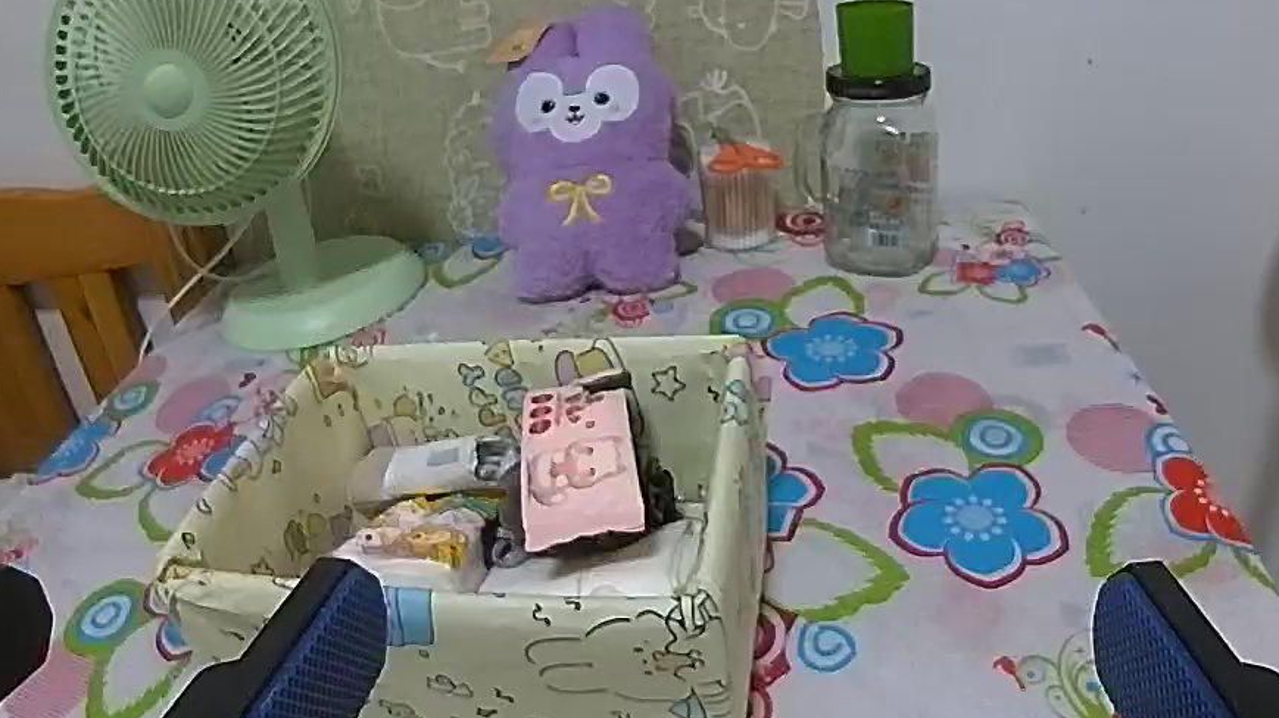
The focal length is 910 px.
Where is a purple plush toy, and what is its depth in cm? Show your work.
Position in the image: (587, 164)
Edges: (498, 163), (673, 144)
Span in pixels = √((673 - 498)² + (163 - 144)²) = 176 px
True span ≈ 12.7 cm
Depth = focal length × true span / span in pixels = 910 × 12.7 / 176 = 65.7 cm
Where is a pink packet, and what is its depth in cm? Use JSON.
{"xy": [577, 480], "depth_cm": 28.8}
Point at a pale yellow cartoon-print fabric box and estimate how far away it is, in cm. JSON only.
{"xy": [540, 686], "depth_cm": 24.9}
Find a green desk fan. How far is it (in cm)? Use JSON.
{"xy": [202, 105], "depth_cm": 47.6}
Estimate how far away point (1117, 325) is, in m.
0.80
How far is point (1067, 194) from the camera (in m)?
0.75
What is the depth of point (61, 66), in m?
0.46
